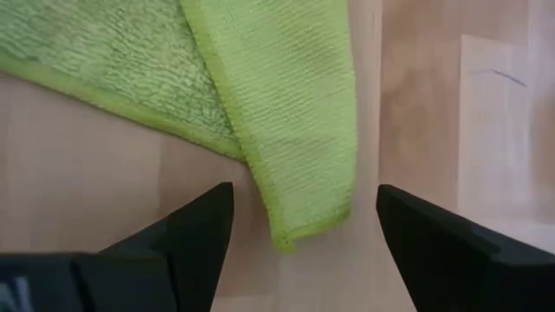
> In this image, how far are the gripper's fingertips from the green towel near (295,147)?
Estimated at 2.2 centimetres.
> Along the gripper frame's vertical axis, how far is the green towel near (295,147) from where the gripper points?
Go 2.0 centimetres up.
